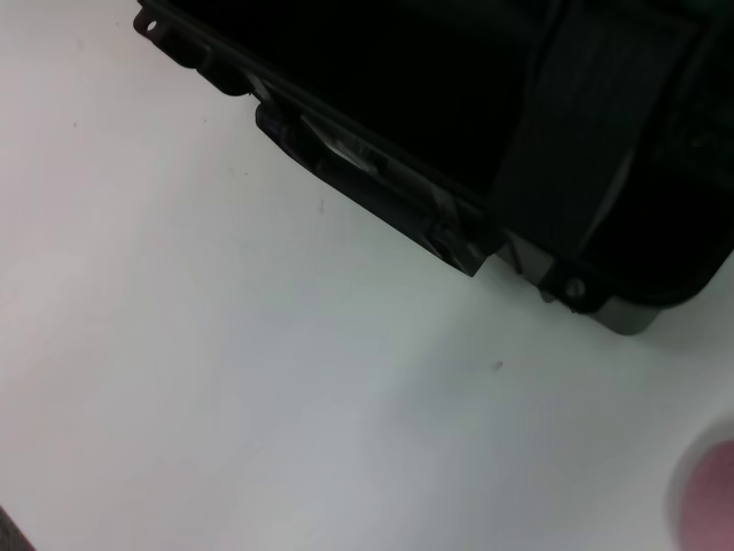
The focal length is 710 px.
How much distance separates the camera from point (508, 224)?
214 mm

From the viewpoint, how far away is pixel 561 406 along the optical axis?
1.004ft

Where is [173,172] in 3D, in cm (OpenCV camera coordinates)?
(-9.8, -5.4, 40.4)

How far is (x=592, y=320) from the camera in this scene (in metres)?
0.31

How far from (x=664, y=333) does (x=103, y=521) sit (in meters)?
0.28

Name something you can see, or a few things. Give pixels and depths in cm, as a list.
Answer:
- peach (711, 498): 27.6 cm

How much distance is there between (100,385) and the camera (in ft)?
1.26

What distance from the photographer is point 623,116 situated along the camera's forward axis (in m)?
0.20

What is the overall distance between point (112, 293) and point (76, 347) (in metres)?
0.04

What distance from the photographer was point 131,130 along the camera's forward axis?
1.383 ft

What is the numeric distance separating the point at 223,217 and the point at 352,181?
0.08m

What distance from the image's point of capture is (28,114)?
45.0 centimetres

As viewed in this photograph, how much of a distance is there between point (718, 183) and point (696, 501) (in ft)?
0.45

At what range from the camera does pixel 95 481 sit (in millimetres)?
373

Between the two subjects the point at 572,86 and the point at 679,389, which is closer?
the point at 572,86

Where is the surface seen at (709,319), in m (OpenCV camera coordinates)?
(0.149, 0.021, 0.297)

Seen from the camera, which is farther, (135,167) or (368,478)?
(135,167)

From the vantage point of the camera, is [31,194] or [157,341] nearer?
[157,341]
